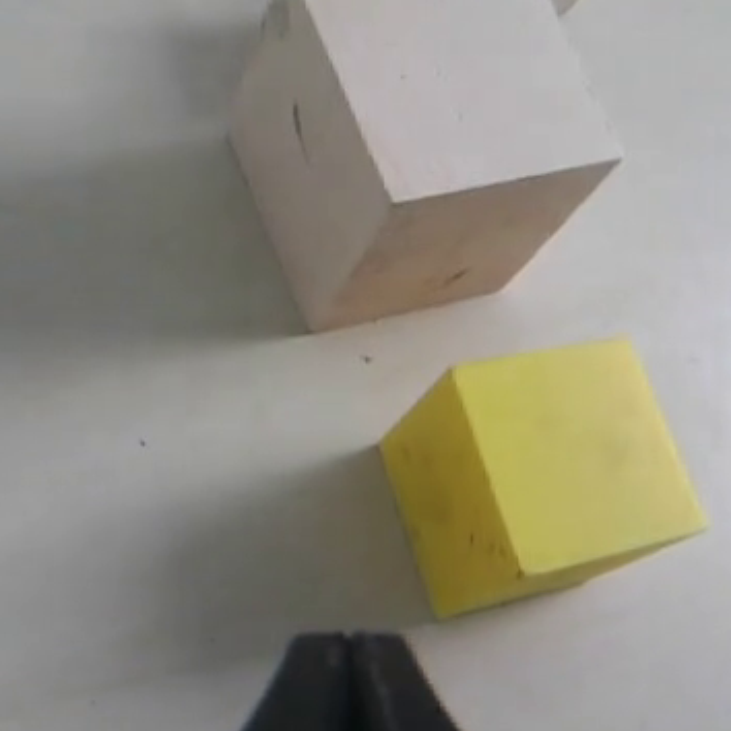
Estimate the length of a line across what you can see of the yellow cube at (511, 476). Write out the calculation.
True size ≈ 8.2 cm
Edges: (401, 514), (666, 425)
Size in the image = √((666 − 401)² + (514 − 425)²) = 280 px
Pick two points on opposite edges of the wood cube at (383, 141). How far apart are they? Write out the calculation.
True size ≈ 11.4 cm
Edges: (244, 173), (588, 95)
Size in the image = √((588 − 244)² + (173 − 95)²) = 353 px
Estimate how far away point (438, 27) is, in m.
0.288
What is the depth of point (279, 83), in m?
0.303
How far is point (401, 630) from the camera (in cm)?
30.7
